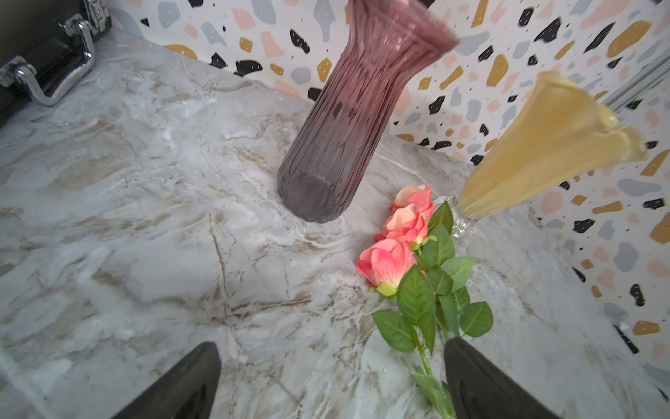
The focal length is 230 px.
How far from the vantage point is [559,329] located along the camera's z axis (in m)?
0.400

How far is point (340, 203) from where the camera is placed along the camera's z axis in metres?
0.285

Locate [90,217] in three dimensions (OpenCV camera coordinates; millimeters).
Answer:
(-212, -1, 207)

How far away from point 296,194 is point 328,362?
168 millimetres

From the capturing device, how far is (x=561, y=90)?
0.262 m

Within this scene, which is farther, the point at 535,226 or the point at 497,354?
the point at 535,226

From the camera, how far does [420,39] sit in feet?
0.518

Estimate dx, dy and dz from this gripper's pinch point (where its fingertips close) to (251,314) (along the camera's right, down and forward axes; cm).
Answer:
(-7.4, 3.3, 12.2)

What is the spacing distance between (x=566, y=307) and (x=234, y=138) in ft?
2.141

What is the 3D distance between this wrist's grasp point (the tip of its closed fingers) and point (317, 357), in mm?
145

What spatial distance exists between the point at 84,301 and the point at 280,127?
307mm

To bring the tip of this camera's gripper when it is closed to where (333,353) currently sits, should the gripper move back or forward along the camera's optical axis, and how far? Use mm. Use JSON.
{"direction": "forward", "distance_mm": 132}

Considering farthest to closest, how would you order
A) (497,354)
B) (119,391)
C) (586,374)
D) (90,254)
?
(586,374) → (497,354) → (90,254) → (119,391)

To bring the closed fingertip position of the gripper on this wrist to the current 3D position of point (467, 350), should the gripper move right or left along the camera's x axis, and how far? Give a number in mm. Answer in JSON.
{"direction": "right", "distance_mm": 48}

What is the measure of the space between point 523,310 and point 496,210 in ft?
0.537

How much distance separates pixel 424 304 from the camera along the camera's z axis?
24.2 centimetres

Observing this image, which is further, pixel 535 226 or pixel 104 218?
pixel 535 226

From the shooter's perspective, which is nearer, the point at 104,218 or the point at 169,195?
the point at 104,218

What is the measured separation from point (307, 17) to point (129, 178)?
351 millimetres

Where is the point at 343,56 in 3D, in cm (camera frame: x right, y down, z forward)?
(1.1, -13.1, 20.4)

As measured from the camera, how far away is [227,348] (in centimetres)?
19.6

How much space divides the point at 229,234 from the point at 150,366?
11.9 centimetres

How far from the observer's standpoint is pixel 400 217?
312 millimetres

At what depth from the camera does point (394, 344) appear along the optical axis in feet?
0.812

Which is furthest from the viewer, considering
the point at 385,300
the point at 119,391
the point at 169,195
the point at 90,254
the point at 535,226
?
the point at 535,226

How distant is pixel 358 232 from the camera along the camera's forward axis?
1.083 ft

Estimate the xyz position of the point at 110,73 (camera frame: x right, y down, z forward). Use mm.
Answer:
(-284, -175, 302)
